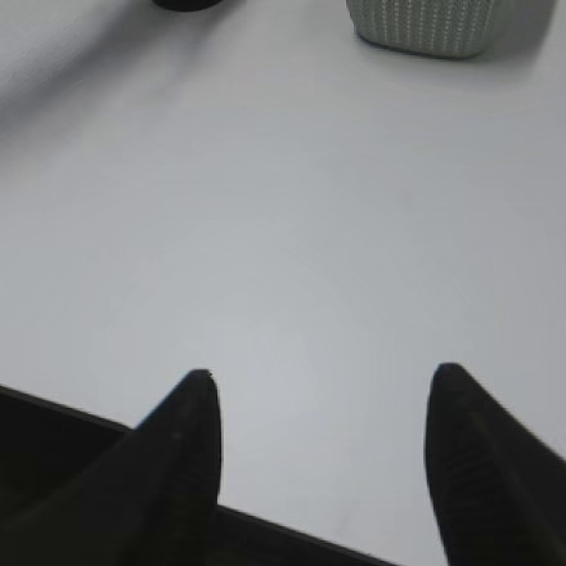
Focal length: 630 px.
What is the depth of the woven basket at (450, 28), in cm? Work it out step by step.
True span ≈ 11.5 cm
Edge pixels: (356, 28), (499, 28)
Span in pixels = 499 - 356 = 143 px
Depth = focal length × true span / span in pixels = 630 × 11.5 / 143 = 50.7 cm
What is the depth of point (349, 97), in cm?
50.2
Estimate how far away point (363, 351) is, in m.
0.374
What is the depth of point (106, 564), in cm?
6.4
